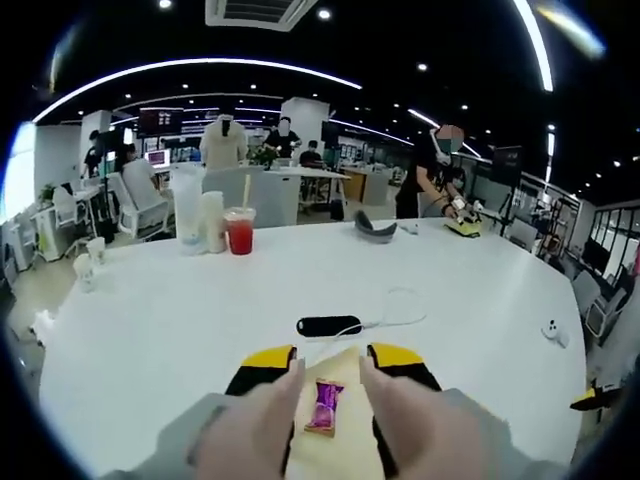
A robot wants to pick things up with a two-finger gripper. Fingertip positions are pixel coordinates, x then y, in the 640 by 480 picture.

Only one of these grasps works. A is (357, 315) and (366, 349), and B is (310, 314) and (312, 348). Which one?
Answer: B

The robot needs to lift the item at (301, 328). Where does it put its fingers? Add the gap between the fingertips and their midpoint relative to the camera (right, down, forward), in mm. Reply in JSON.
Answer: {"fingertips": [[330, 314], [339, 349]], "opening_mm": 88, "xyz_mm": [14, 150, 363]}

